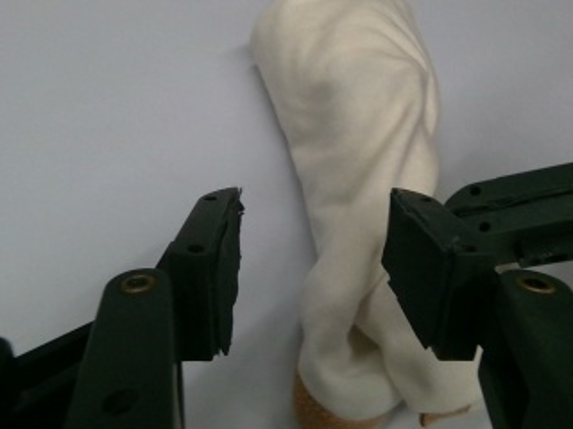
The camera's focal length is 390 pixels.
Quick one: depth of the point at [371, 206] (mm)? The camera is 116 mm from the point at [371, 206].
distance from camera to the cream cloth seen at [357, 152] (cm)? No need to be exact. The camera is 13 cm from the cream cloth seen at [357, 152].
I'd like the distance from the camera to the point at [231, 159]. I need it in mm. About 172 mm.
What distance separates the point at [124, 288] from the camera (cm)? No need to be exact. The point at [124, 288] sits about 7 cm away.
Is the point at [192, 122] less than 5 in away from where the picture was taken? No
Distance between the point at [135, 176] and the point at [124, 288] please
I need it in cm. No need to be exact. ~10 cm
